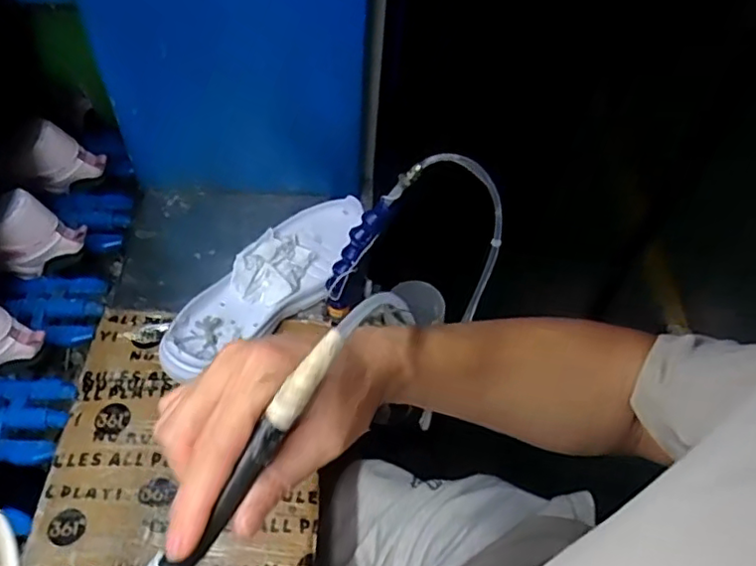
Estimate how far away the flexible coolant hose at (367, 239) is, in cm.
62.2
